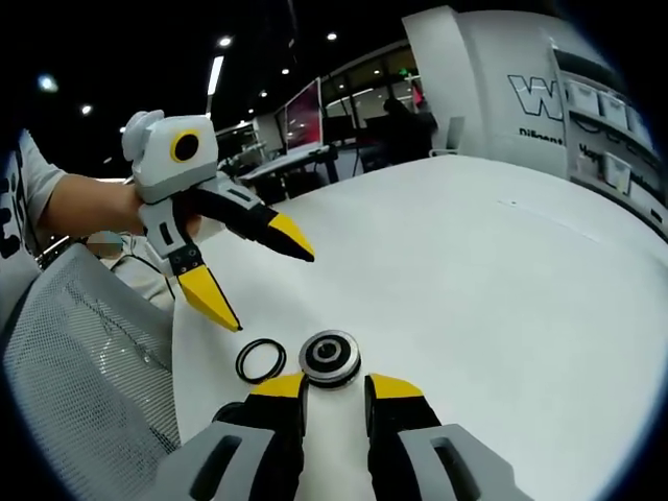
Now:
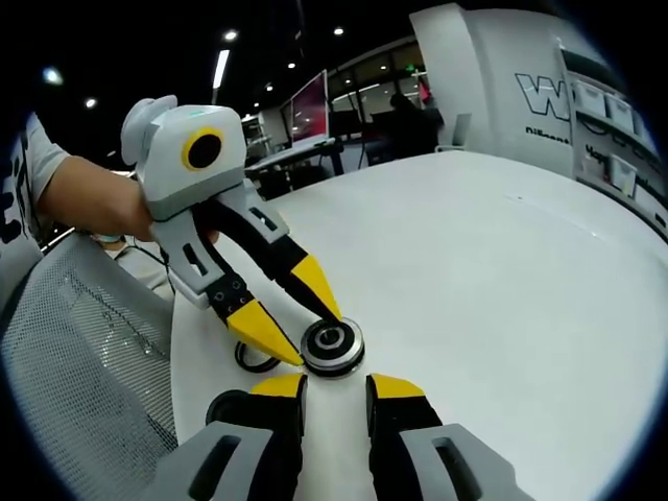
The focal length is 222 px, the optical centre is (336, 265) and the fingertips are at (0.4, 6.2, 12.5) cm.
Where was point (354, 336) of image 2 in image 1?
[350, 349]
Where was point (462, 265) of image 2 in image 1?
[456, 273]
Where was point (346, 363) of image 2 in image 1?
[343, 374]
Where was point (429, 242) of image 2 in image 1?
[423, 251]
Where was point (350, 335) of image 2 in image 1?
[346, 348]
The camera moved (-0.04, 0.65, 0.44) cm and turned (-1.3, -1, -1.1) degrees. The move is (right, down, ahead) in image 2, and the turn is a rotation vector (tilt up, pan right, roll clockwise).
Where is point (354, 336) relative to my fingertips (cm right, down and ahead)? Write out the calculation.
In image 1: (350, 349)
Lens distortion: small
Corrected for the turn = (350, 349) rotated by (1.3, 1, 1.1) degrees = (352, 344)
Disparity in y = 344 - 336 = 8 px, too small to triangulate
Depth by eye ~ 13.6 cm
Right of the camera ~ 1.2 cm
Down from the camera ~ 4.6 cm
From the fingertips = (right, down, depth) - fingertips = (1.2, 4.6, 13.6) - (0.4, 6.2, 12.5) = (0.8, -1.6, 1.1) cm
Between the fingers? maybe
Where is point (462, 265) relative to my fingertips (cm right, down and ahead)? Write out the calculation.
In image 1: (456, 273)
Lens distortion: too large to triangulate
Depth by eye ~ 19.5 cm
Right of the camera ~ 12.6 cm
Down from the camera ~ 0.1 cm
From the fingertips = (right, down, depth) - fingertips = (12.6, 0.1, 19.5) - (0.4, 6.2, 12.5) = (12.2, -6.1, 7.0) cm
Between the fingers? no
